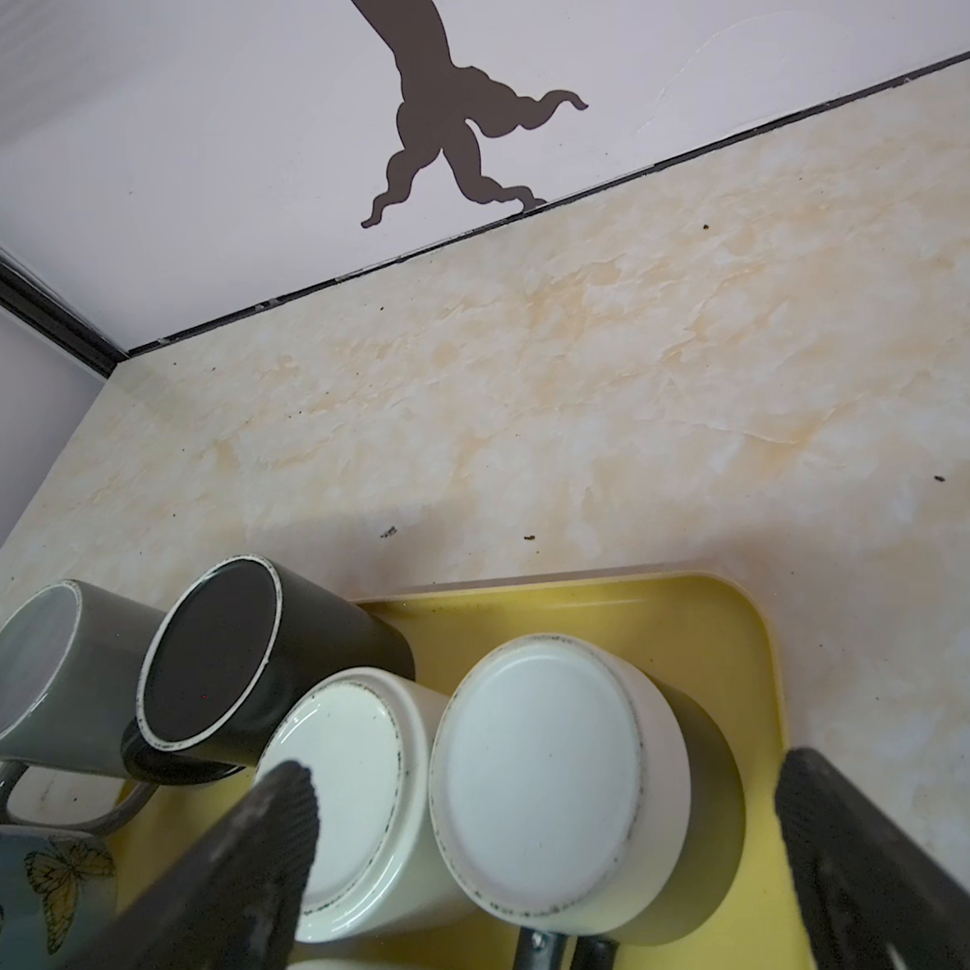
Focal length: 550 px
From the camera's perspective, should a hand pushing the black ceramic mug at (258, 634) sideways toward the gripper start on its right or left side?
Left
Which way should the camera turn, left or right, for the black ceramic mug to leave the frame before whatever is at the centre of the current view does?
Right
